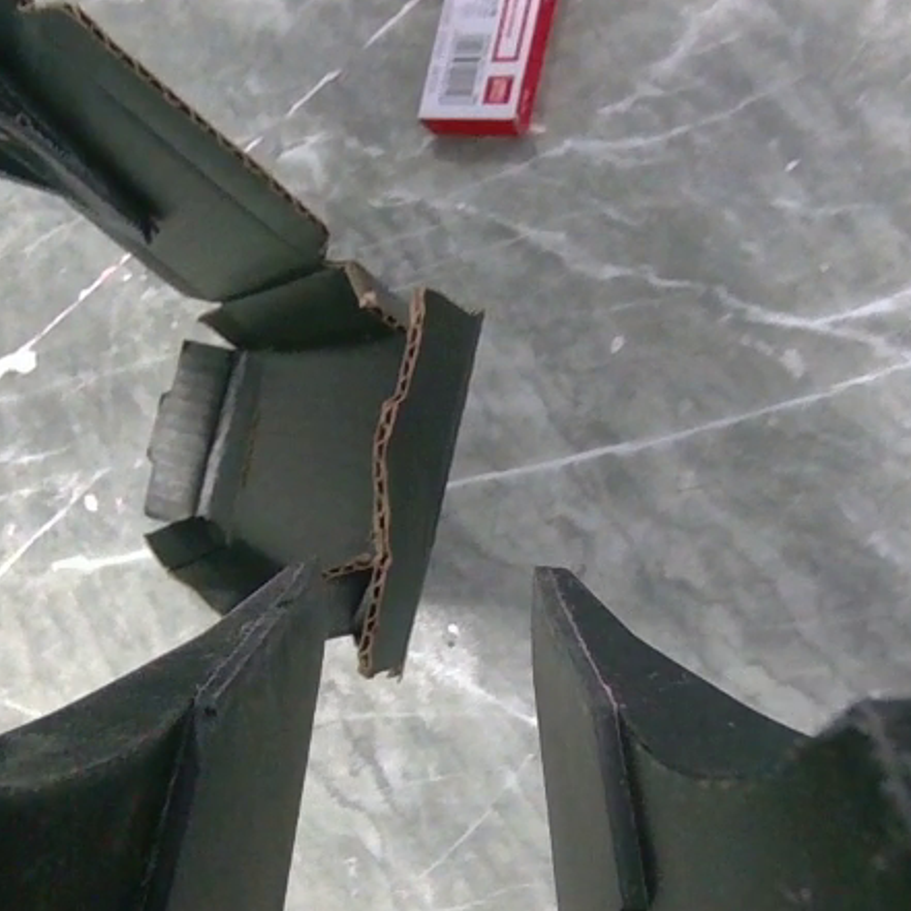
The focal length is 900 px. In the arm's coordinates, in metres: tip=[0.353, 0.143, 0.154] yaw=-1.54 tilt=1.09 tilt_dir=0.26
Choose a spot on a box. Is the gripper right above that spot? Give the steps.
Box: at (492, 38)
Going straight down, the gripper lands at: (625, 610)
Error right in the picture ≈ -0.035 m
Error up in the picture ≈ 0.194 m
Picture right, in the arm's axes = (cos(yaw), sin(yaw)) = (cos(-1.54), sin(-1.54)) = (0.031, -1.000)
Picture up, in the arm's axes = (-sin(yaw), cos(yaw)) = (1.000, 0.031)
Move = error right * picture right + error up * picture up = -0.035 * (0.031, -1.000) + 0.194 * (1.000, 0.031) = (0.193, 0.041) m
Target = tip + move = (0.353, 0.143) + (0.193, 0.041) = (0.546, 0.184) m
Distance to move = sqrt(0.193^2 + 0.041^2) = 0.197 m
Lined up (within 0.02 m)? 0.197 >= 0.02, so no
